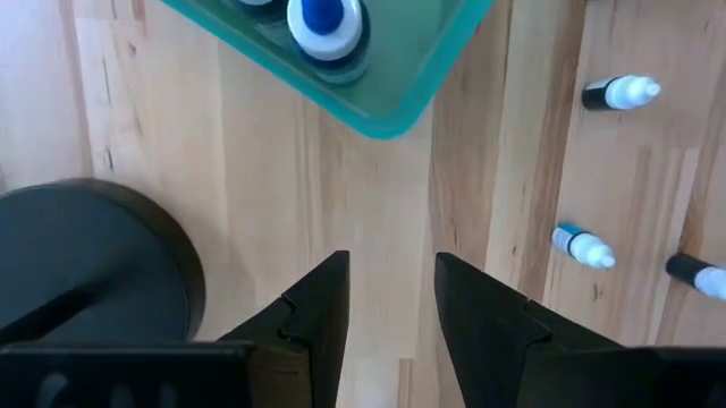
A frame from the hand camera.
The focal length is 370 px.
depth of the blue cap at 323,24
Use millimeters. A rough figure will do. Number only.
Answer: 136
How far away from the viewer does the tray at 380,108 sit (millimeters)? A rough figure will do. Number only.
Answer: 234
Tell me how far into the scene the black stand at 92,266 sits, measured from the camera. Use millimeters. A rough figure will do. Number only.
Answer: 229
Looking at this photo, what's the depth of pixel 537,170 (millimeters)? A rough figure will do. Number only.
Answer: 241
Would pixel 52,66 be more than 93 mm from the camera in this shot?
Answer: yes
